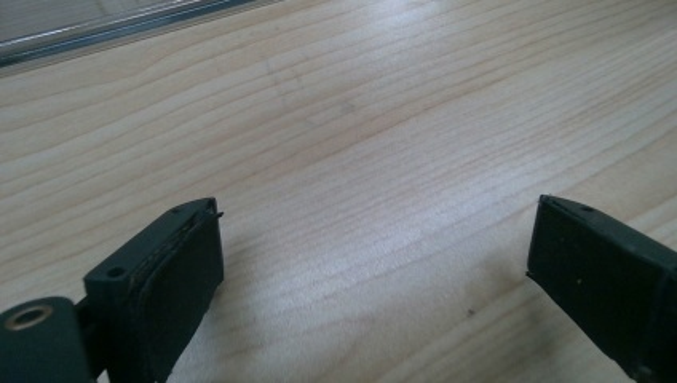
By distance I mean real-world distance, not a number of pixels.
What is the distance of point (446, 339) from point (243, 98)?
0.355 feet

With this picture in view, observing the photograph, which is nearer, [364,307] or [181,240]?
[181,240]

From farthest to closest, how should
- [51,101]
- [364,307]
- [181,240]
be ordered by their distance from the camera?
1. [51,101]
2. [364,307]
3. [181,240]

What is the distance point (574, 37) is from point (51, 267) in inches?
8.43

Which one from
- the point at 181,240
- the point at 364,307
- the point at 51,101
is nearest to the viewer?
the point at 181,240

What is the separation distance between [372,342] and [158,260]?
2.37 inches

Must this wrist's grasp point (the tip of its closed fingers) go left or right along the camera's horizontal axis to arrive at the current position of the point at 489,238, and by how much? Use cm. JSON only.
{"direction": "right", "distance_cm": 3.7}

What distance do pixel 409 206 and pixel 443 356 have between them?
0.045m

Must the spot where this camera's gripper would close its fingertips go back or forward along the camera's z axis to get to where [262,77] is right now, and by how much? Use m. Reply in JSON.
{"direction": "forward", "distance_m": 0.025}

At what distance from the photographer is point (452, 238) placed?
10.8cm

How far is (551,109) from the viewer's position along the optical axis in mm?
131

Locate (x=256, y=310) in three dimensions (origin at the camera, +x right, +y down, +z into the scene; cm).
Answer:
(-2.3, 3.4, 9.9)

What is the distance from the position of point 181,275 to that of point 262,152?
0.200ft

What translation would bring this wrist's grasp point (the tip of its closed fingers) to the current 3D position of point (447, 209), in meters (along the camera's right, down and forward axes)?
(0.025, 0.000, 0.000)

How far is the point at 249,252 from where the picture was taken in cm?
10.6

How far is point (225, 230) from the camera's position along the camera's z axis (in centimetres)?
10.9

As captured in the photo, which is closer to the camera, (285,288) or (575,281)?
(575,281)

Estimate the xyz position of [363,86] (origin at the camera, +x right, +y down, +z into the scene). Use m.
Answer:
(0.010, -0.041, 0.136)

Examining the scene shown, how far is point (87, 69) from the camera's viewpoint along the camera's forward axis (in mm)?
139

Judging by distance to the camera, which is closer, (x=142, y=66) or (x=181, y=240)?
(x=181, y=240)

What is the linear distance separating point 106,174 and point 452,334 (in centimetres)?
12.2

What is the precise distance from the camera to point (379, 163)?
4.73 inches

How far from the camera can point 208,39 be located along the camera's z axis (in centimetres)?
14.7

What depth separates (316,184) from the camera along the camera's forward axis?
0.382ft

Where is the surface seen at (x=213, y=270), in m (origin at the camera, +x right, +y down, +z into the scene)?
(-0.030, 0.020, 0.084)

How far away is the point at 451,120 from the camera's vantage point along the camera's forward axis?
0.421 feet

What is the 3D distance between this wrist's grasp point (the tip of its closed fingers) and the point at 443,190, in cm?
2.6
